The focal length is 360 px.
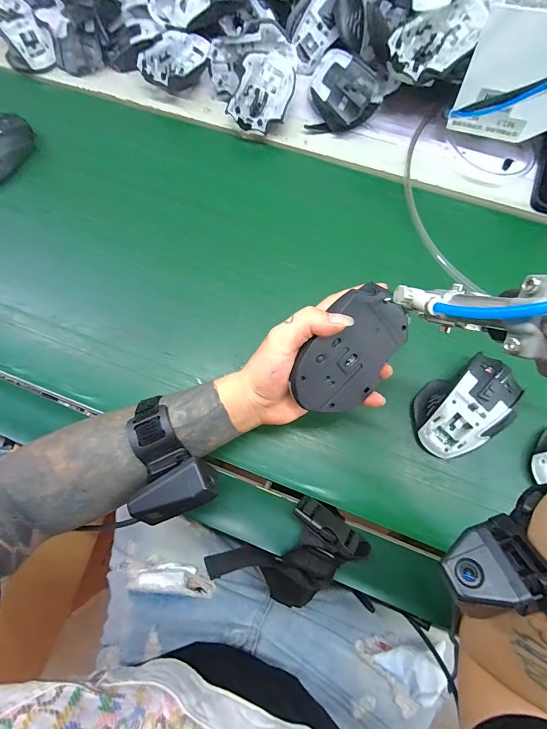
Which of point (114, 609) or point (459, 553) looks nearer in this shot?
point (459, 553)

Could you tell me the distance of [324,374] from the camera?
28.5 cm

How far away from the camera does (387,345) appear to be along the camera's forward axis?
295mm

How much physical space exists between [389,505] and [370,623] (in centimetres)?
23.2

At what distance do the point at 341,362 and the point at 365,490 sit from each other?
0.15 m

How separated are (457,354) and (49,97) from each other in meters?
0.65

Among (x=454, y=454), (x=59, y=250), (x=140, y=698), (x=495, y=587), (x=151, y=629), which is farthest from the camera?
(x=59, y=250)

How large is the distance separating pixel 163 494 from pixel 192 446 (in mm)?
44

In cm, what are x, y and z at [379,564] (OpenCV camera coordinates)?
(10.0, 18.9, 33.5)

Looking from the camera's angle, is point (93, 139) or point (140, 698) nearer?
point (140, 698)

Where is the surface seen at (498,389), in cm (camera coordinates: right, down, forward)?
(21.6, 2.4, 34.1)

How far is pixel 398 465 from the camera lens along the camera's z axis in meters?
0.36

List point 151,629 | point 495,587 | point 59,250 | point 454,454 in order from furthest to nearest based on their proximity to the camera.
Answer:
point 59,250 → point 151,629 → point 454,454 → point 495,587

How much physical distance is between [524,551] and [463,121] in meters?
0.47

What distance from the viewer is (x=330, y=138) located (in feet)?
1.54

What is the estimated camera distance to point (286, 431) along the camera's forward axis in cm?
37.5

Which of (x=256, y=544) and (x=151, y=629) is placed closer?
(x=256, y=544)

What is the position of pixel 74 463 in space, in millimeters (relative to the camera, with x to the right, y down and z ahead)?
(-160, 79, 284)

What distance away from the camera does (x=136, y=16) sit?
51.5 cm

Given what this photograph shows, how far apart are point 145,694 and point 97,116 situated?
641mm

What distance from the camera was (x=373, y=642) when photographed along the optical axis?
442 millimetres

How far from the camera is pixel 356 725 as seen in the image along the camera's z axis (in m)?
0.39

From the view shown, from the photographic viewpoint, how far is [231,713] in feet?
0.85
